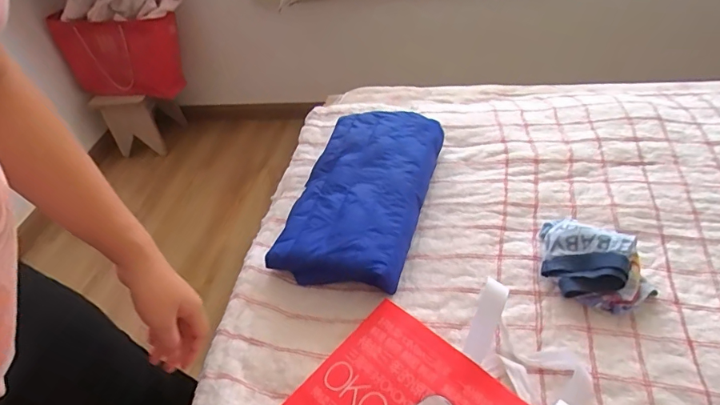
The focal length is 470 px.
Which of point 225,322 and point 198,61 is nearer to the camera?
point 225,322

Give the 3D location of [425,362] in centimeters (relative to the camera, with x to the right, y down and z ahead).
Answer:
(8.7, 21.2, 62.6)

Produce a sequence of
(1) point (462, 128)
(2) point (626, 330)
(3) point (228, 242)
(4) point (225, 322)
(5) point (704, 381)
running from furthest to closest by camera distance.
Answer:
1. (3) point (228, 242)
2. (1) point (462, 128)
3. (4) point (225, 322)
4. (2) point (626, 330)
5. (5) point (704, 381)

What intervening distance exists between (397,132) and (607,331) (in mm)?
481

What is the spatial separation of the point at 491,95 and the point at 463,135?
0.749 feet

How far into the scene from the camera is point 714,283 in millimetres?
697

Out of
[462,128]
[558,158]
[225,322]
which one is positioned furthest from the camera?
[462,128]

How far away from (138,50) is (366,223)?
1366 millimetres

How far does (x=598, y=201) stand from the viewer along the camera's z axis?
0.83 metres

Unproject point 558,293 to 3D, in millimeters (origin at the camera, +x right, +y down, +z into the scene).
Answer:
(293, 134, 694)

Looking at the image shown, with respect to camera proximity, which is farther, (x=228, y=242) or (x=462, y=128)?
(x=228, y=242)

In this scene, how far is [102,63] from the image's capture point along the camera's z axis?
67.17 inches

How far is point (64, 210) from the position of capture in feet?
1.36

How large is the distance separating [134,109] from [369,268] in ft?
5.09

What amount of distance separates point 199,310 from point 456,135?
2.241 feet

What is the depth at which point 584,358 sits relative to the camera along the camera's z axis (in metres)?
0.62

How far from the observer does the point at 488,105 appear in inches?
43.67

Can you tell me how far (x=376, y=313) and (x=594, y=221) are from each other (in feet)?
1.35

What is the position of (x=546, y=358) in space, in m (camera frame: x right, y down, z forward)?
(0.249, 0.208, 0.630)

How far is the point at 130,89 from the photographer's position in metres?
1.76

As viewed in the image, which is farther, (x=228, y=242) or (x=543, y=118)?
(x=228, y=242)

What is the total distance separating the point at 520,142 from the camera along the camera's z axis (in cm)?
96.2

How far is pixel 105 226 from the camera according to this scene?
424mm
